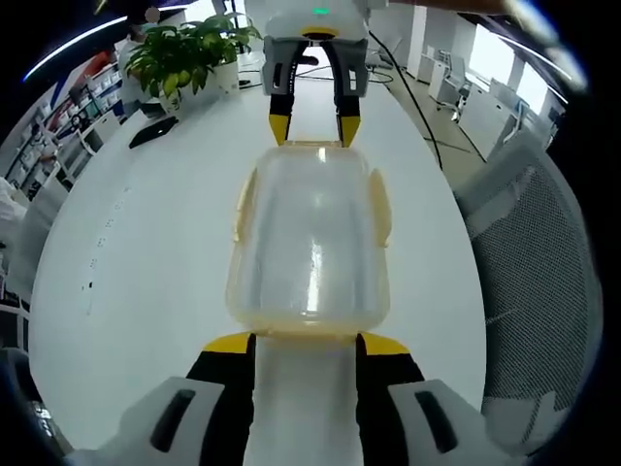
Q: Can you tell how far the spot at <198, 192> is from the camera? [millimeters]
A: 268mm
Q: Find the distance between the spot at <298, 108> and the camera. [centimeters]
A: 39.0cm
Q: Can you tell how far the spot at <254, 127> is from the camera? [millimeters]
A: 350mm
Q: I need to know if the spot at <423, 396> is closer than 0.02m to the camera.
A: no
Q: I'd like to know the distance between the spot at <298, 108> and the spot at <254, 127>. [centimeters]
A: 11.8cm
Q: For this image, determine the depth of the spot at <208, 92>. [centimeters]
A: 42.3cm
